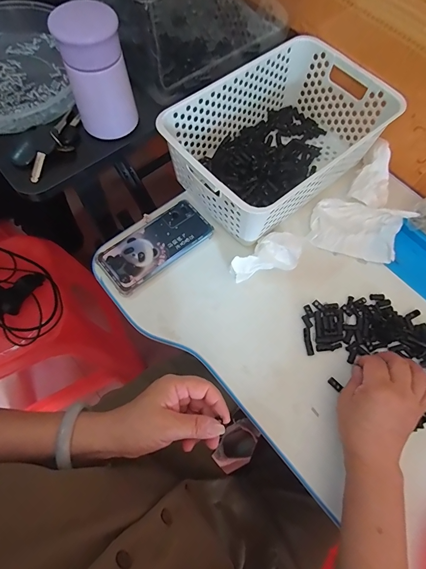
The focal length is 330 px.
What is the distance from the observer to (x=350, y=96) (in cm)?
54.2

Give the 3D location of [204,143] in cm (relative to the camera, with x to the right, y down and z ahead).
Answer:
(-1.3, -23.2, 54.5)

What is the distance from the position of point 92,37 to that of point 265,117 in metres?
0.349

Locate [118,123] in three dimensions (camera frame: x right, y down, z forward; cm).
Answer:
(-12.2, -20.9, 42.8)

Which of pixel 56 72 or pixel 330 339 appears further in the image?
pixel 56 72

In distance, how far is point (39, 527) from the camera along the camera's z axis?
0.233 meters

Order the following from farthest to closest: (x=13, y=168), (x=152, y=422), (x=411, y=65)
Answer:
(x=411, y=65)
(x=13, y=168)
(x=152, y=422)

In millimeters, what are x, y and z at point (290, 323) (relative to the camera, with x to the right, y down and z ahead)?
(106, 53, 450)

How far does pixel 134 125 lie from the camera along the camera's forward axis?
1.465ft

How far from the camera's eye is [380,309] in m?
0.462

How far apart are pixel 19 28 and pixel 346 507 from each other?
0.783 metres

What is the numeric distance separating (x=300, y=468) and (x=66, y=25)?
0.548 metres

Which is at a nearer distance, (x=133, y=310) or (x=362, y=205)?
(x=133, y=310)

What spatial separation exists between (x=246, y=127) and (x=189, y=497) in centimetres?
56.8

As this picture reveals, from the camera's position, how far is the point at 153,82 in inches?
18.78

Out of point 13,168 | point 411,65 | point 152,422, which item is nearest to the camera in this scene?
point 152,422

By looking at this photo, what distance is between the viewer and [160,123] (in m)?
0.445

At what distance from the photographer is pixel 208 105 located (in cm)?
49.5

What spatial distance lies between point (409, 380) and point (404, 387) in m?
0.011

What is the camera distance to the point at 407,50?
464 millimetres

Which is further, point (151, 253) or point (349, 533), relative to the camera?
point (151, 253)

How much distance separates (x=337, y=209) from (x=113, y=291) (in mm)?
369

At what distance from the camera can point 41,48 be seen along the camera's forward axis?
1.713 feet
